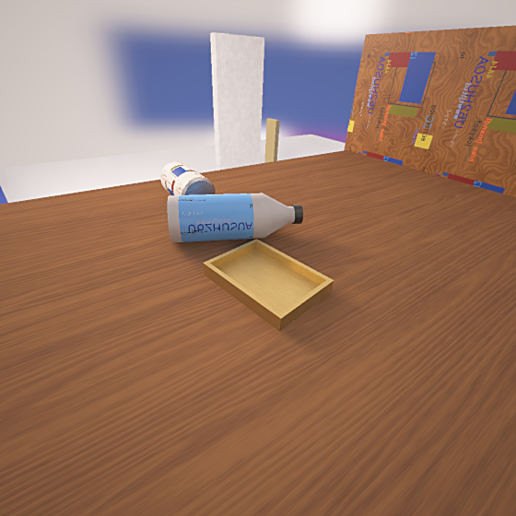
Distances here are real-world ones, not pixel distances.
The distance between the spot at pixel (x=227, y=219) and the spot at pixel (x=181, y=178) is 165 mm.
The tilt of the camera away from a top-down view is 57 degrees.
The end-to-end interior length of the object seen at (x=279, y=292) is 122 mm.
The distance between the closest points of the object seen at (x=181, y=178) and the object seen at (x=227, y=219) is 47 mm.
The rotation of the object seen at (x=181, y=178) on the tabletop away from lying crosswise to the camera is 57 degrees.
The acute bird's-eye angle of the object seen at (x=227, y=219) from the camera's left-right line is 10 degrees.
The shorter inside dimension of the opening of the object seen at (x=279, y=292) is 83 mm.
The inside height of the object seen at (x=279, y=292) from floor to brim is 13 mm.
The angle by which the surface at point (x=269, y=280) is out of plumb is 90 degrees.
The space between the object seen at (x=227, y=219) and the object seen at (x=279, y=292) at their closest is 12 mm.
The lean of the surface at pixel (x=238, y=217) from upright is 23 degrees.
